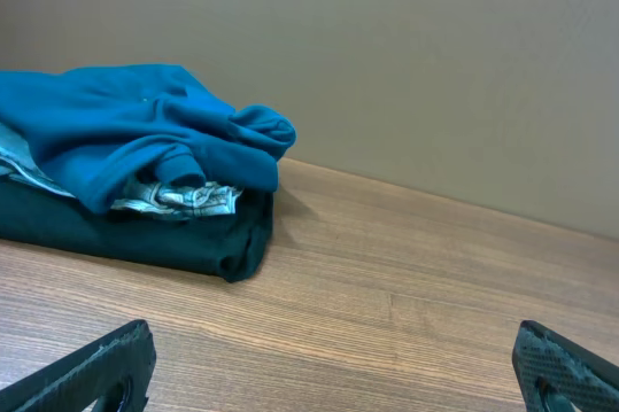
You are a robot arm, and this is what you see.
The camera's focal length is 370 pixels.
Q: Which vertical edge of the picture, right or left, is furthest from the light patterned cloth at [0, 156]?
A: Right.
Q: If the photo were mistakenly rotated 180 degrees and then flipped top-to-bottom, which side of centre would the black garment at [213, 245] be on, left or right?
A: Right.
